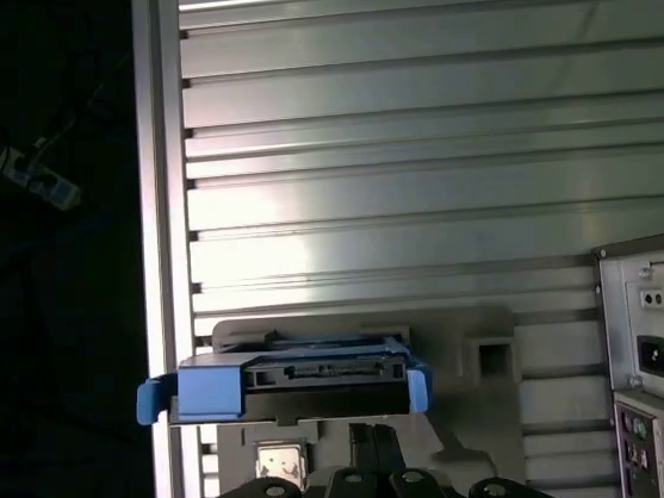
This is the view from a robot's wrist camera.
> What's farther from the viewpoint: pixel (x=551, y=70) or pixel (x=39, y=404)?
Pixel (x=39, y=404)
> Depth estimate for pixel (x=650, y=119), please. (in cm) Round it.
Roughly 34 centimetres
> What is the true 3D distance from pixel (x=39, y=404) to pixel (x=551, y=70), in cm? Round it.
Roughly 135 centimetres
